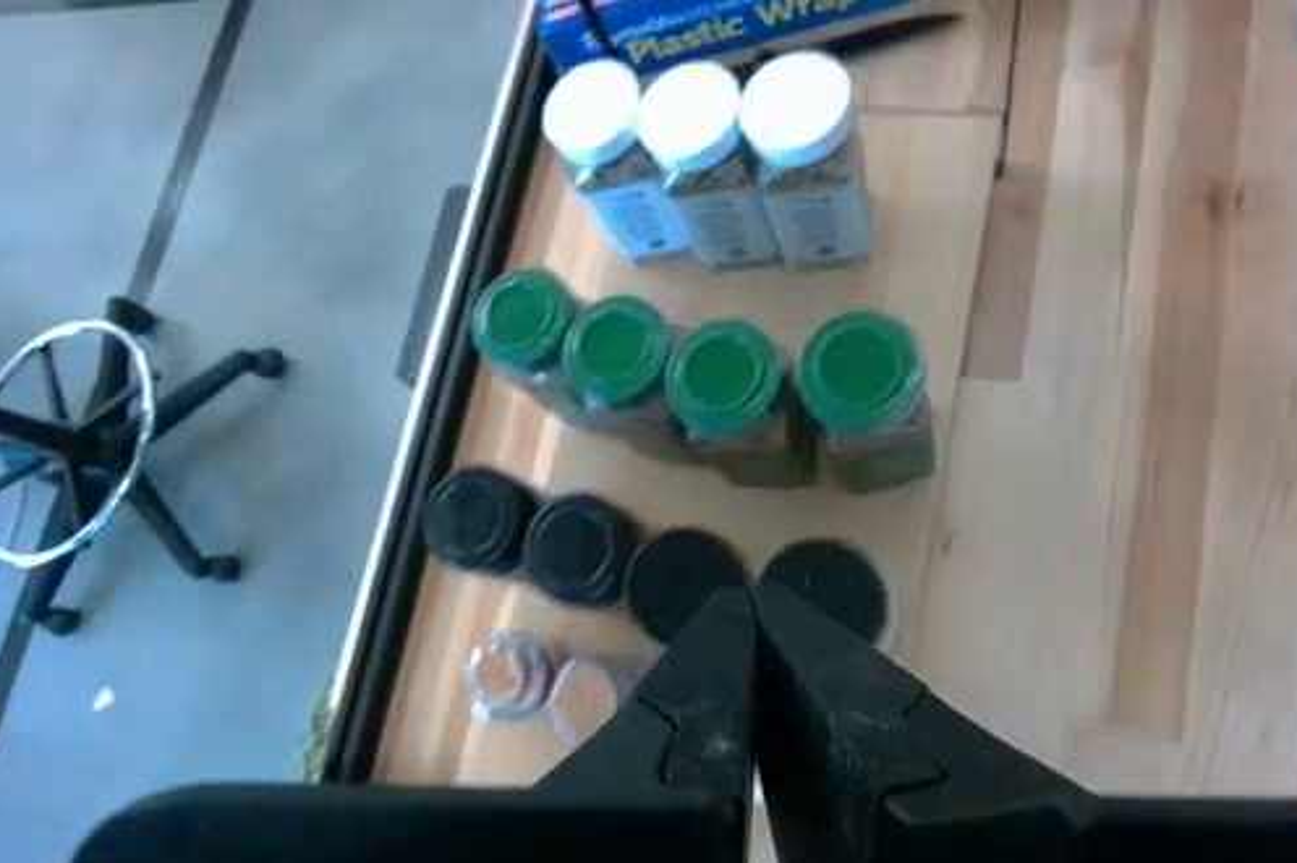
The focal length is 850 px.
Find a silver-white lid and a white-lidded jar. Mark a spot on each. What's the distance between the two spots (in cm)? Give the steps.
Silver-white lid: at (796, 100), depth ≈ 34.0 cm
White-lidded jar: at (592, 105), depth ≈ 36.8 cm
Gap across the image ≈ 8.5 cm
Depth gap = 36.8 − 34.0 = 2.8 cm
Straight-line distance = √(gap across the image² + depth gap²) = √(8.5² + 2.8²) = 8.9 cm
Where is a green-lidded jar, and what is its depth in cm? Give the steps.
Position in the image: (859, 364)
Opposite edges: (810, 418), (923, 383)
Size in the image = √((923 − 810)² + (418 − 383)²) = 118 px
Real size ≈ 4.1 cm
Depth = focal length × real size ÷ size in the image = 850 × 4.1 ÷ 118 = 29.5 cm
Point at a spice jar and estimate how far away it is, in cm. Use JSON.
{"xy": [691, 103], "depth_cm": 35.1}
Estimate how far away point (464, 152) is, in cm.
165.2
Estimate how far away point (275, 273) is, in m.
1.721
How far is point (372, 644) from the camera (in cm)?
49.9
